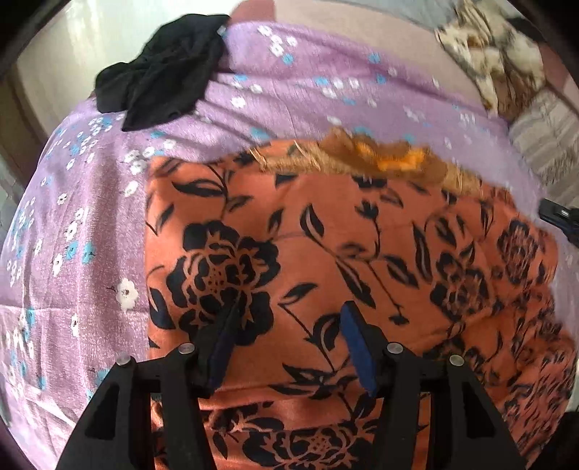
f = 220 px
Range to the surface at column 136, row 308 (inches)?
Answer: 5.2 inches.
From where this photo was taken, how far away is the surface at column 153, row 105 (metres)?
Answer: 0.240 metres.
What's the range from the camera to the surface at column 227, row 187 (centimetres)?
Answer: 15.5 centimetres.
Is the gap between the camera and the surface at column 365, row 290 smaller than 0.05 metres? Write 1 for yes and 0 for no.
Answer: 0
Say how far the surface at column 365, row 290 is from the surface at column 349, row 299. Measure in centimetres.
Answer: 1.2 centimetres.
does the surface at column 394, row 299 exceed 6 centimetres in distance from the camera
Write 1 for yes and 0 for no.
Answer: 1
